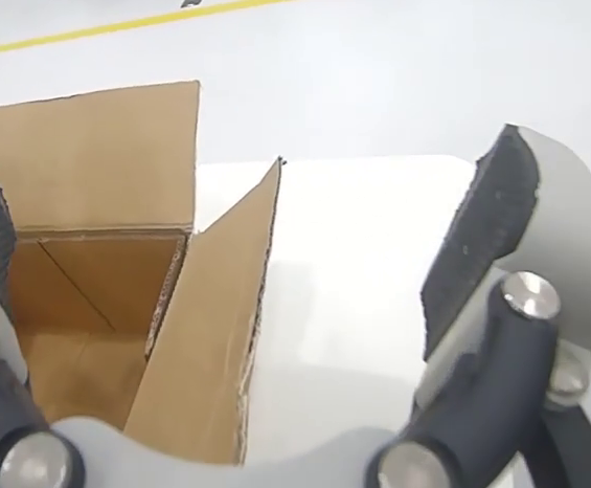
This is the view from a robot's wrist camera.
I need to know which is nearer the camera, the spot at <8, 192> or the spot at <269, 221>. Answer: spot at <269, 221>
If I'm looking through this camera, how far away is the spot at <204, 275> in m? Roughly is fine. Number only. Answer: 0.3
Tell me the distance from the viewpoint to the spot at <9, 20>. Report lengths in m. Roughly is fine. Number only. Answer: 2.9
